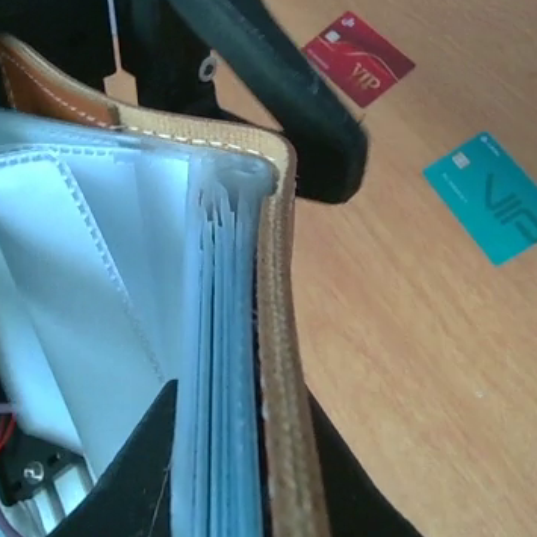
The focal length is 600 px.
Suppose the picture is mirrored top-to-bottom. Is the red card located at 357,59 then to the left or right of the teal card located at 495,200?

Left

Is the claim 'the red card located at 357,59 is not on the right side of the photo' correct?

No

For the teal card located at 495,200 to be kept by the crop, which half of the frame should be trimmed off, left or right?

Left

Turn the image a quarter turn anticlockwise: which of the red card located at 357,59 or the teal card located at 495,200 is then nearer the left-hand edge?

The red card

